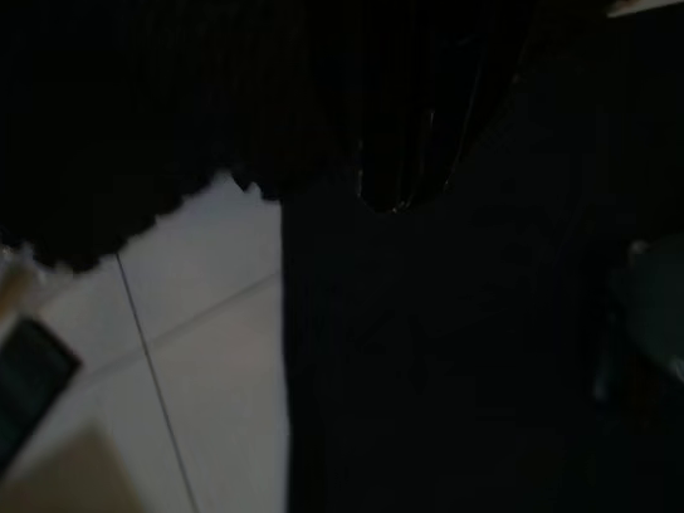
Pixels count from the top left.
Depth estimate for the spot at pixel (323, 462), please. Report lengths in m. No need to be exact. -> Somewhere near 0.46 m.
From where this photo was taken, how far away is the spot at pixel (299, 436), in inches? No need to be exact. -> 19 in.
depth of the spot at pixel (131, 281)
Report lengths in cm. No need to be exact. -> Somewhere near 53 cm.
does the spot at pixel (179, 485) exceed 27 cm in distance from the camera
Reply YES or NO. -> YES.
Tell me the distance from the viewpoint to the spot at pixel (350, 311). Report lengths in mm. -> Around 501 mm.
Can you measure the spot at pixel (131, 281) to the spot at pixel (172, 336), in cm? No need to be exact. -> About 7 cm apart.
